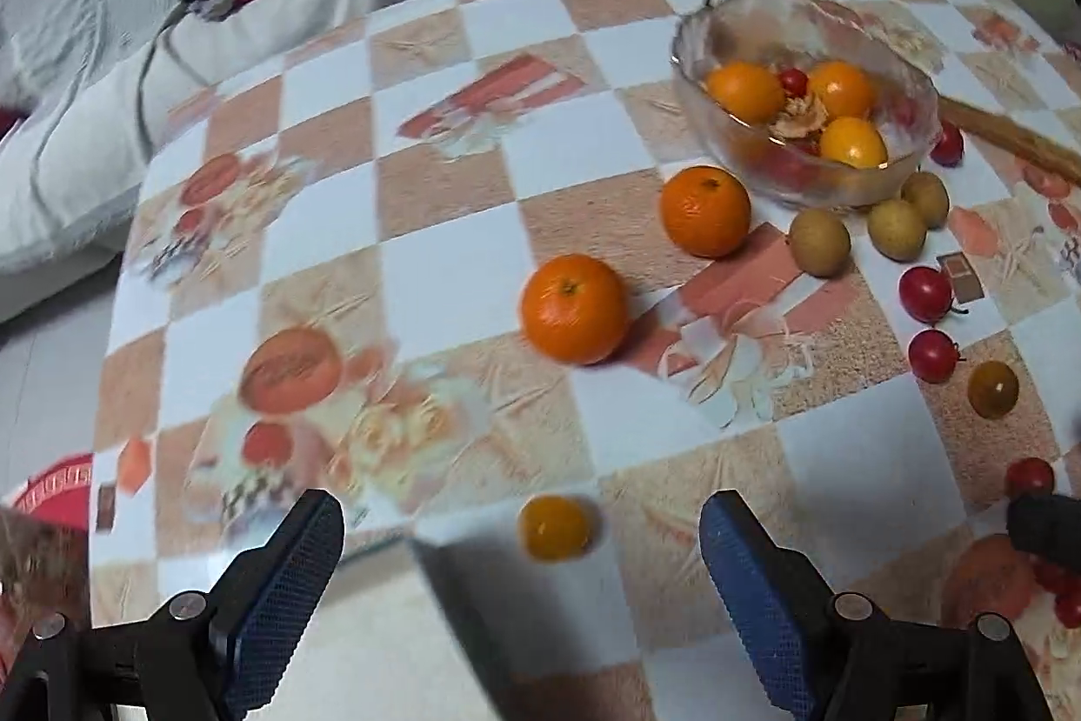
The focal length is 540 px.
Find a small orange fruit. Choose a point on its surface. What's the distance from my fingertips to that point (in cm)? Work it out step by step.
Where the fingertips would meet: pixel (519, 491), depth: about 13.1 cm
Small orange fruit: pixel (575, 312), depth: about 17.5 cm
Ahead = object depth - fingertip depth = 17.5 - 13.1 = 4.4 cm
Right of the fingertips: about 1.8 cm
Down from the fingertips: about -4.7 cm
Total distance = sqrt(ahead^2 + right^2 + down^2) = sqrt(4.4^2 + 1.8^2 + (-4.7)^2) = 6.7 cm
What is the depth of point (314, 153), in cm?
28.4
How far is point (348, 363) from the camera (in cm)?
21.8
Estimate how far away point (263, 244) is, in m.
0.260
